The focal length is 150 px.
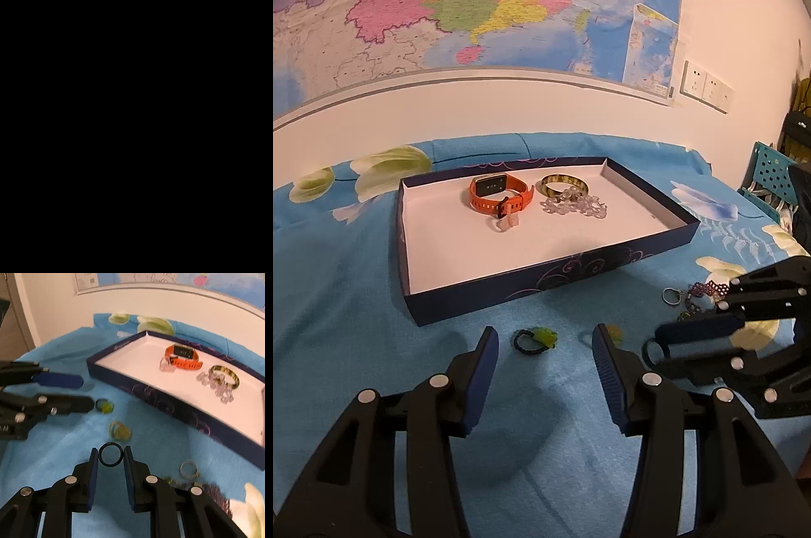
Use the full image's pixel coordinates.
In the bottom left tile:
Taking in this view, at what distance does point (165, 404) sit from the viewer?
6.63 inches

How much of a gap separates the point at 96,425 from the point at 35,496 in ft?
0.376

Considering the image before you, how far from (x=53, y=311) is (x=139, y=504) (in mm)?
970

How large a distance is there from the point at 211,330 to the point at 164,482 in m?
0.373

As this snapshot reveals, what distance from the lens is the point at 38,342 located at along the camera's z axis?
3.358 ft

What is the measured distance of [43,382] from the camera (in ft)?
0.482

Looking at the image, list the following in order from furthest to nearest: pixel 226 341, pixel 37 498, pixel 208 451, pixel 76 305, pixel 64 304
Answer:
1. pixel 64 304
2. pixel 76 305
3. pixel 226 341
4. pixel 208 451
5. pixel 37 498

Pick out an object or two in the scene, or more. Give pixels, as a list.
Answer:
- silver ring [188, 468]
- thin black ring [102, 459]

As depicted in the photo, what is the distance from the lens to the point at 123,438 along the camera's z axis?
152 millimetres

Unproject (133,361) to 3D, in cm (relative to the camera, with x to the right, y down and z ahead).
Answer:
(0.4, -8.0, 26.4)

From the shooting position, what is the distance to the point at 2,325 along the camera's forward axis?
2.186 ft

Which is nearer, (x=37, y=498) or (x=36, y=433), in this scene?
(x=37, y=498)

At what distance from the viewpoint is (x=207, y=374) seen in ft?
0.772

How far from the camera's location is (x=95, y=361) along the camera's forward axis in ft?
0.759

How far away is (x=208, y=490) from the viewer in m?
0.110

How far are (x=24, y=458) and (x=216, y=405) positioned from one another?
25.7cm

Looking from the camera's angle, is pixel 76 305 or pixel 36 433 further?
pixel 76 305

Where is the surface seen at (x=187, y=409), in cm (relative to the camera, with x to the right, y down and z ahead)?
(5.9, 0.4, 15.2)
